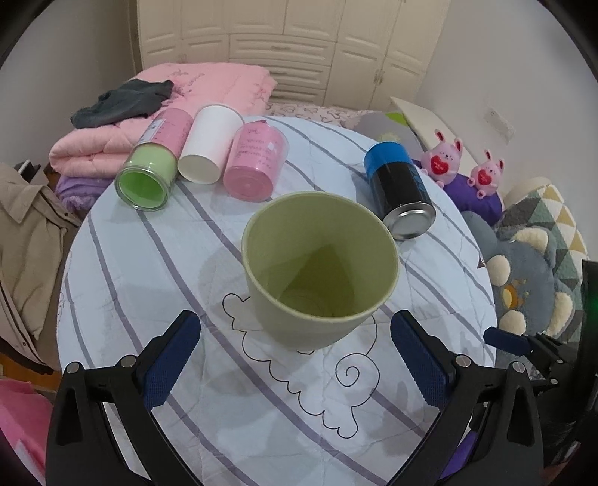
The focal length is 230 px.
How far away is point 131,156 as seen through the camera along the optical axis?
0.191 meters

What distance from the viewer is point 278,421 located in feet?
0.456

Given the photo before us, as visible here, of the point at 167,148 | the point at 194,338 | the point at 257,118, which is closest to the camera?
the point at 194,338

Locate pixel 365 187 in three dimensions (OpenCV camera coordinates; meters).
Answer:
(0.094, -0.077, 0.287)

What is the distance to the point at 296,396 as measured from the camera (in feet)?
0.499

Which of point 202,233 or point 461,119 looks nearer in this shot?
point 202,233

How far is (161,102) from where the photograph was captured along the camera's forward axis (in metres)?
0.670

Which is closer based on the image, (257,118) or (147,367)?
(147,367)

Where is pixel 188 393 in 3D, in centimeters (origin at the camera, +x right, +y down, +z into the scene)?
(-8.2, 11.5, 14.0)

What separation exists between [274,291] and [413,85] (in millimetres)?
2110

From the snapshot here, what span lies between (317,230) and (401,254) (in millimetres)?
138

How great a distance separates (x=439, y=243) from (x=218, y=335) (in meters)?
0.270

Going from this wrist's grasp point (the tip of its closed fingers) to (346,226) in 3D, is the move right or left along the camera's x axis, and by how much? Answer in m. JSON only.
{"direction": "right", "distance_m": 0.033}

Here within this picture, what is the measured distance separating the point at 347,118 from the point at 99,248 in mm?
1433

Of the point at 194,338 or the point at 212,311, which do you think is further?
the point at 212,311

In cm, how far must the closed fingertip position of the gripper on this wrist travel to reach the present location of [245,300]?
7.4

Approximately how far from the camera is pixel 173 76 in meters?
0.819

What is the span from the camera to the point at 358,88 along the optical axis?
59.61 inches

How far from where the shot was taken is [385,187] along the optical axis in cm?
22.9

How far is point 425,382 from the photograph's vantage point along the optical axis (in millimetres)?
69

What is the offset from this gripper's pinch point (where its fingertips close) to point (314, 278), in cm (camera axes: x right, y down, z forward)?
(1.6, -0.9, 5.1)

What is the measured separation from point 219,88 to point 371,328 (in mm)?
1059

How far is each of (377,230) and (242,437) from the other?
0.581 feet

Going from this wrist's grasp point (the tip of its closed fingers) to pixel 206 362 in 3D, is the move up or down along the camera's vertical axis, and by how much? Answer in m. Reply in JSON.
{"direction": "down", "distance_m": 0.058}

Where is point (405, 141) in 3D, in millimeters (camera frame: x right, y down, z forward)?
(526, -489, 918)

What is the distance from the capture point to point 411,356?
83mm

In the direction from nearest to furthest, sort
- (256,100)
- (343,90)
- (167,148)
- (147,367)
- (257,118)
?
(147,367), (167,148), (257,118), (256,100), (343,90)
